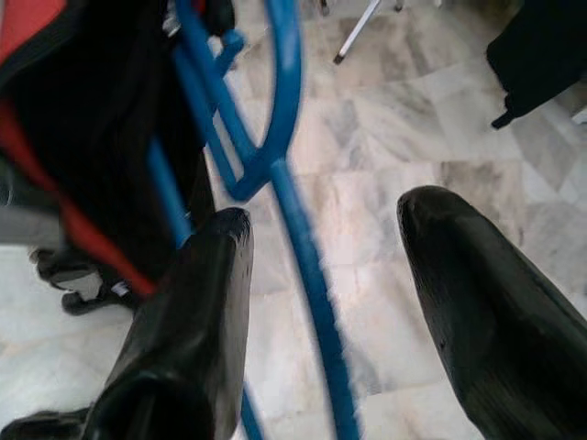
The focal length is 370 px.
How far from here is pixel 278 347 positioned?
2.848 feet

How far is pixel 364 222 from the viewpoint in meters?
1.045

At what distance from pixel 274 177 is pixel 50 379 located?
0.853m

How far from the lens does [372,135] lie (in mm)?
1174

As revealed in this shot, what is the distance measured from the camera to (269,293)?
2.981ft

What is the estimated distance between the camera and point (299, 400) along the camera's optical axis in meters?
0.838

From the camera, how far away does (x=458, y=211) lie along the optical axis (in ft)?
0.254

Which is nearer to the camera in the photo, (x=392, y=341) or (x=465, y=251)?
(x=465, y=251)

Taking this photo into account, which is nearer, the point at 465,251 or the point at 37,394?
the point at 465,251

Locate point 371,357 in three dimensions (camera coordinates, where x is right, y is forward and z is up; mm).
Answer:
(192, 910, -353)

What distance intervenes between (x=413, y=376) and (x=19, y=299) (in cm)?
91.1

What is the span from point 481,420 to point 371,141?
3.767ft

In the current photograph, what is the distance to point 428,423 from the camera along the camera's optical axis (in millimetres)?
886

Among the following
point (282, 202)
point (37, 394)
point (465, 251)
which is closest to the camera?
point (465, 251)

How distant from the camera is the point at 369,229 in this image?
3.413 ft

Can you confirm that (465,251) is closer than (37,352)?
Yes

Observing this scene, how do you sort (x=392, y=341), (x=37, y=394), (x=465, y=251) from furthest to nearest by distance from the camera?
1. (x=392, y=341)
2. (x=37, y=394)
3. (x=465, y=251)

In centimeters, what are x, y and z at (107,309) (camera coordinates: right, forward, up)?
(-40.6, 81.1, -20.8)

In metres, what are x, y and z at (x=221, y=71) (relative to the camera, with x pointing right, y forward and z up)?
(-0.031, 0.164, 0.063)

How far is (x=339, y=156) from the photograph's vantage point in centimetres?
111.1

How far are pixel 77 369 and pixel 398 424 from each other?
720 mm

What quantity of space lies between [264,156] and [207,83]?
6.6cm

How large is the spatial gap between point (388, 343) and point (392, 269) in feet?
0.639
